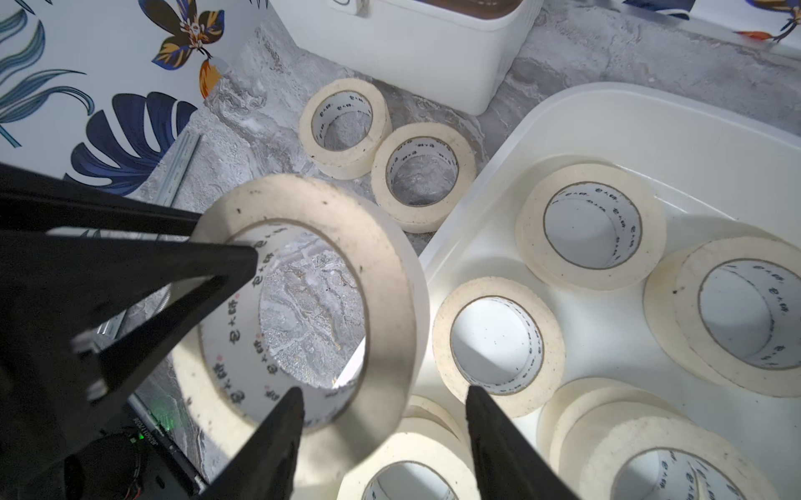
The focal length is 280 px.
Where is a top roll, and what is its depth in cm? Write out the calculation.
Location: (346, 96)
Opposite edges: (320, 169), (368, 82)
Size in pixels = sqrt((368 - 320)**2 + (169 - 82)**2) = 99 px
Physical size ~ 12.4 cm
Distance = focal length * physical size / size in pixels = 280 * 12.4 / 99 = 35.1 cm
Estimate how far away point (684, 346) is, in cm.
23.4
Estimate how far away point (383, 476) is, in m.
0.28
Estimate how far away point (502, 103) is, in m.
0.35
